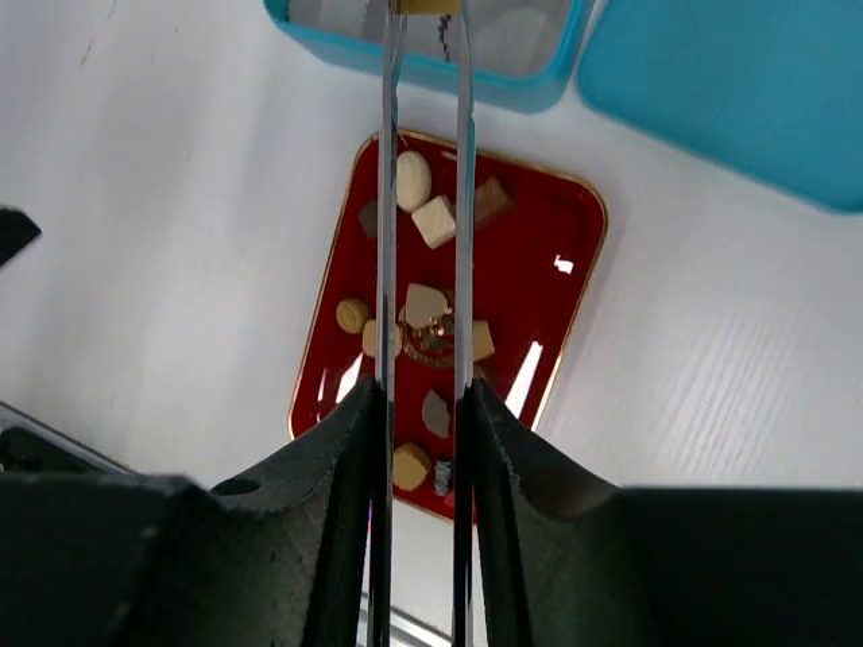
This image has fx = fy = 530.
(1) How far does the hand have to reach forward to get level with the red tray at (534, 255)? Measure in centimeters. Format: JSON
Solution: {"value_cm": 16.8}
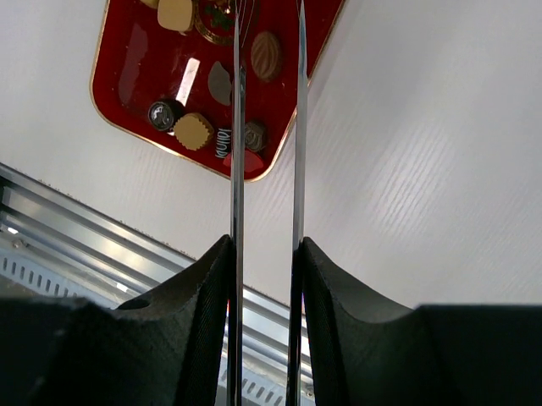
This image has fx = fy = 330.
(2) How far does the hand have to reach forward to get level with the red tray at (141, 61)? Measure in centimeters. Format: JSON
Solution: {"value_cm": 18.3}
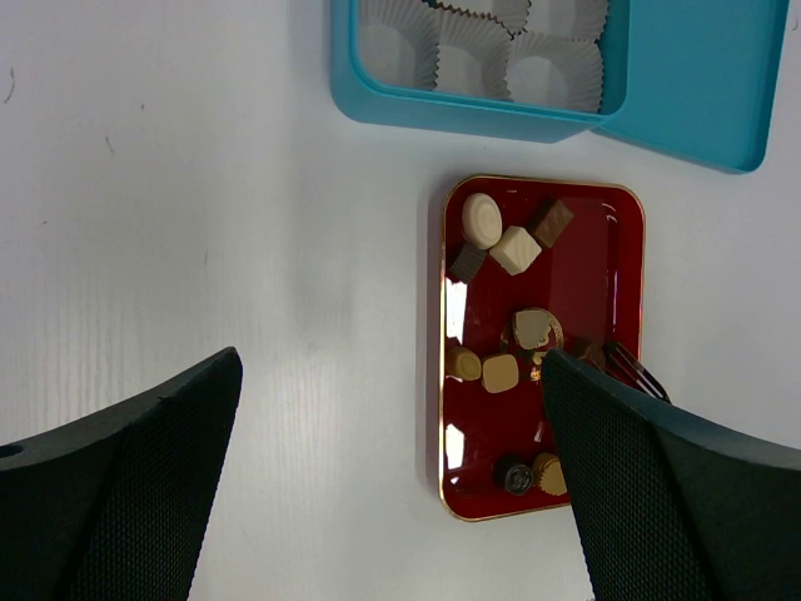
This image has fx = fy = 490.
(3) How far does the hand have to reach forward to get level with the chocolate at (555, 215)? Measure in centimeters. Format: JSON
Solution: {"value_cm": 18.8}
